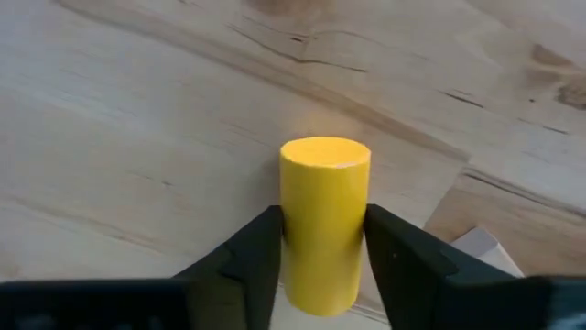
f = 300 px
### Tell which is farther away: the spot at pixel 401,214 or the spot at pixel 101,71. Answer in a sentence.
Ranking the spot at pixel 401,214 and the spot at pixel 101,71 by depth, the farther comes out as the spot at pixel 401,214.

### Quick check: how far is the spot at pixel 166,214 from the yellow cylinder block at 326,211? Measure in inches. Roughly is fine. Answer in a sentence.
The distance separating the spot at pixel 166,214 and the yellow cylinder block at 326,211 is roughly 3 in.

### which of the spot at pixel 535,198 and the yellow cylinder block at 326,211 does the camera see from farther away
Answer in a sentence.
Comparing the yellow cylinder block at 326,211 and the spot at pixel 535,198, the more distant object is the spot at pixel 535,198.

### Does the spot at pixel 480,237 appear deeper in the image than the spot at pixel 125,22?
yes

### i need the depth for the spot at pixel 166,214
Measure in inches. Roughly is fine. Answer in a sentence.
The camera is separated from the spot at pixel 166,214 by 5 in.

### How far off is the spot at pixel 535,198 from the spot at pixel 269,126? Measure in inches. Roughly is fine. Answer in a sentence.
The 3D distance between the spot at pixel 269,126 and the spot at pixel 535,198 comes to 4 in.

